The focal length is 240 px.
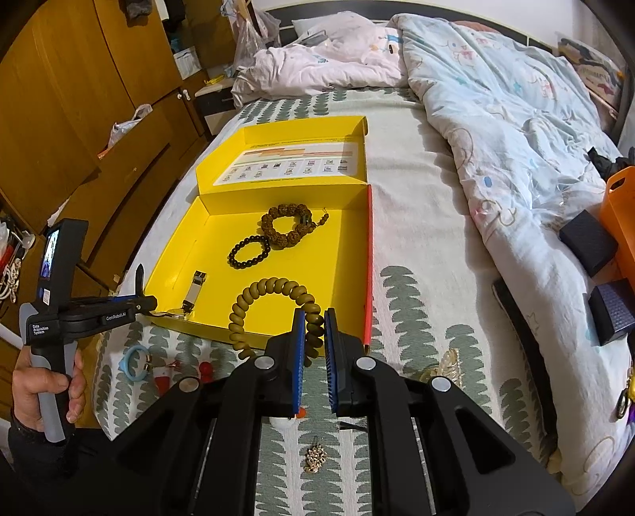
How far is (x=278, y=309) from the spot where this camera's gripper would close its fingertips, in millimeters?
196

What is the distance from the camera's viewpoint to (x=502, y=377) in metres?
0.219

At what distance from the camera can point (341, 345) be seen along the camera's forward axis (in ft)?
0.295

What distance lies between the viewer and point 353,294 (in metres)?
0.313

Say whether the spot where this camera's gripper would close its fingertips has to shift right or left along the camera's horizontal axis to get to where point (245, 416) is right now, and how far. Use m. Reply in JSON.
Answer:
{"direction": "left", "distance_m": 0.019}

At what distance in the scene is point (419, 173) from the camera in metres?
0.439

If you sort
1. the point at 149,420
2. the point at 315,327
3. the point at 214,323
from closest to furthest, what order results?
the point at 149,420, the point at 315,327, the point at 214,323

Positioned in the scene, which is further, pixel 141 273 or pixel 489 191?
pixel 489 191

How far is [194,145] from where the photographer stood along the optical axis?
1493mm

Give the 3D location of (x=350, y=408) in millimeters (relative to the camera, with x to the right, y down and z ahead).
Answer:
(11, 46, 64)

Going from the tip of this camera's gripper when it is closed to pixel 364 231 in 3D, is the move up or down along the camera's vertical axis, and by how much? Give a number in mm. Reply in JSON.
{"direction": "up", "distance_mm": 74}

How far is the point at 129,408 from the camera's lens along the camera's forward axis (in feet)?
0.804

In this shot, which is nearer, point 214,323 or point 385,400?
point 385,400

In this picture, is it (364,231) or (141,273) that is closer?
(141,273)

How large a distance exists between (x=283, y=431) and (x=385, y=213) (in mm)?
358

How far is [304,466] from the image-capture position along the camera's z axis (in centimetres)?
20.6

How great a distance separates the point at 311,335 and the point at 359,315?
18.6 cm

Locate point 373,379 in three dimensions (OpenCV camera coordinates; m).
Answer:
(0.019, 0.039, 0.068)

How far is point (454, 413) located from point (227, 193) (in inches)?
18.01

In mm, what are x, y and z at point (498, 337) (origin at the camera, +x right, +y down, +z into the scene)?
(252, 112, 252)

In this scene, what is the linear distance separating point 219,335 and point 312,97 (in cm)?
81.2

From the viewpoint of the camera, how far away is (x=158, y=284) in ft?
1.121

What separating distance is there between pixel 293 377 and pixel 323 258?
28.6 centimetres

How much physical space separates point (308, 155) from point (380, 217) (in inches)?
8.24

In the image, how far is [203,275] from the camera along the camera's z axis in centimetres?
36.8

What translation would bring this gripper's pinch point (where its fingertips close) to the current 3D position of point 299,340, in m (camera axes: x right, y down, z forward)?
(-0.006, -0.004, -0.037)

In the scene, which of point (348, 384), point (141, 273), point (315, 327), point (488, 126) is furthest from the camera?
point (488, 126)
